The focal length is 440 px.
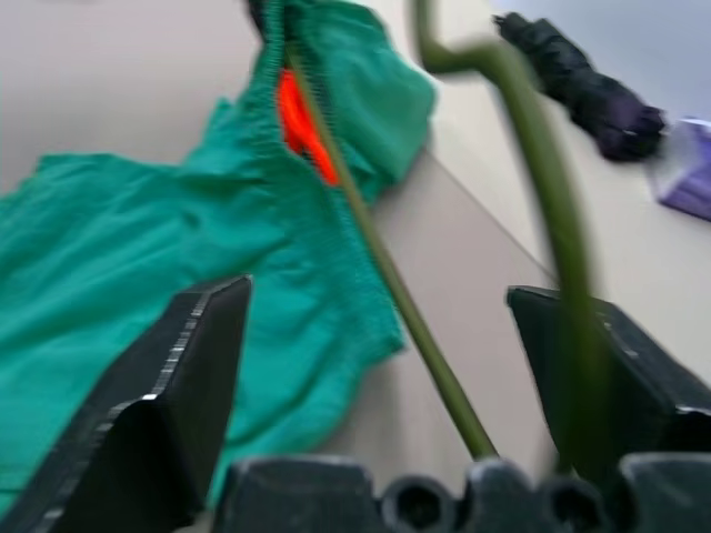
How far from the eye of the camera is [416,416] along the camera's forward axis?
25.0cm

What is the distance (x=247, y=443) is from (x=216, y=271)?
0.112m

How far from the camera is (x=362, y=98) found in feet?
1.056

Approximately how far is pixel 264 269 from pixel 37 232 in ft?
0.455

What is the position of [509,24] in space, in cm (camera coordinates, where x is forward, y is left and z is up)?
(62.2, -22.4, 33.4)

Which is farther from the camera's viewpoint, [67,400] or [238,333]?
[67,400]

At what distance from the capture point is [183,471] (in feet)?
0.207

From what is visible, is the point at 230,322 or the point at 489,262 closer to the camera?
the point at 230,322

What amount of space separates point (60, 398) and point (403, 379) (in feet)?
0.592

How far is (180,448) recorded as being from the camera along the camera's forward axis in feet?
0.200

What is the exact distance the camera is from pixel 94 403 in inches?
2.26

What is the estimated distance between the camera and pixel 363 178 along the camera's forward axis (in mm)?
344

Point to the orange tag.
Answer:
(302, 123)

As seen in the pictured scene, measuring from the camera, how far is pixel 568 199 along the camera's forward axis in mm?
72

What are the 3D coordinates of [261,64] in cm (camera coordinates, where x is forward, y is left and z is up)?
(26.2, 5.4, 11.7)

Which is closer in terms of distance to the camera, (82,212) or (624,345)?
(624,345)

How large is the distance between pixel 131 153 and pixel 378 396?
0.869ft

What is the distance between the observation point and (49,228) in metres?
0.269
